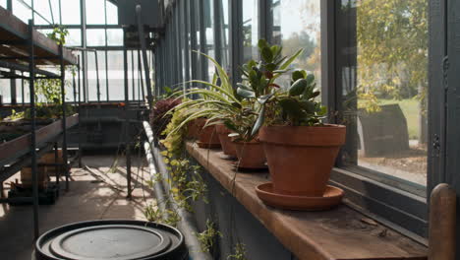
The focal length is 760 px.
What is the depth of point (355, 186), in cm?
191.9
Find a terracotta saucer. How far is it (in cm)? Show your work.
Location: (299, 200)
Opposite edges: (258, 196), (340, 201)
Apparent size = sqrt((340 - 258)^2 + (201 - 196)^2) = 82 px
True size: about 19.5 cm
Depth = focal length * true size / apparent size = 760 * 19.5 / 82 = 180.7 cm
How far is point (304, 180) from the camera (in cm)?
178.6
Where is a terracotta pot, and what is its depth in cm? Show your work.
Location: (301, 157)
Opposite edges: (270, 171), (344, 137)
Apparent size = sqrt((344 - 270)^2 + (171 - 137)^2) = 81 px
True size: about 19.2 cm
Depth = focal length * true size / apparent size = 760 * 19.2 / 81 = 180.1 cm
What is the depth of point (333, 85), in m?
2.096
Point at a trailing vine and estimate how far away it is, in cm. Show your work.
Location: (177, 175)
Opposite edges: (175, 225), (180, 110)
Apparent size = sqrt((180 - 175)^2 + (225 - 110)^2) = 115 px
True size: about 44.2 cm
Depth = focal length * true size / apparent size = 760 * 44.2 / 115 = 292.1 cm
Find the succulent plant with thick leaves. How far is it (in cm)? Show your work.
Location: (277, 96)
Opposite edges: (252, 60), (311, 124)
Apparent size = sqrt((311 - 252)^2 + (124 - 60)^2) = 87 px
True size: about 21.7 cm
Depth = focal length * true size / apparent size = 760 * 21.7 / 87 = 189.6 cm
